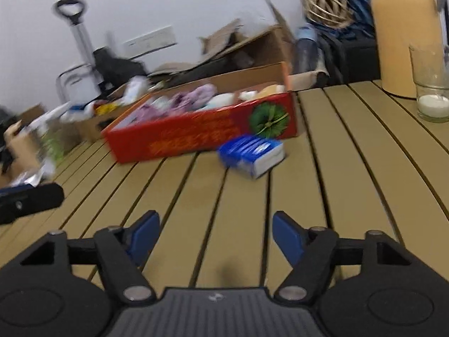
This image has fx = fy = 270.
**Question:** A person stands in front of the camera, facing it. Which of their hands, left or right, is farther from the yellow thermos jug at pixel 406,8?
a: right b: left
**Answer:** a

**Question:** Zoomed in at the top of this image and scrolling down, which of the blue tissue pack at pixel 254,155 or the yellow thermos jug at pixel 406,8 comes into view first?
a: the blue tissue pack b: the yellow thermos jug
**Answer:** b

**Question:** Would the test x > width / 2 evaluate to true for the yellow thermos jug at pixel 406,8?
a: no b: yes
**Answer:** b

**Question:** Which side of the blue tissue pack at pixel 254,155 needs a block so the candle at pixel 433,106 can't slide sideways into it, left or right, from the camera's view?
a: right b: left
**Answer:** a

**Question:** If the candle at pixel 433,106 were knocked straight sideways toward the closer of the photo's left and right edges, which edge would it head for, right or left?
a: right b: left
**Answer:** a

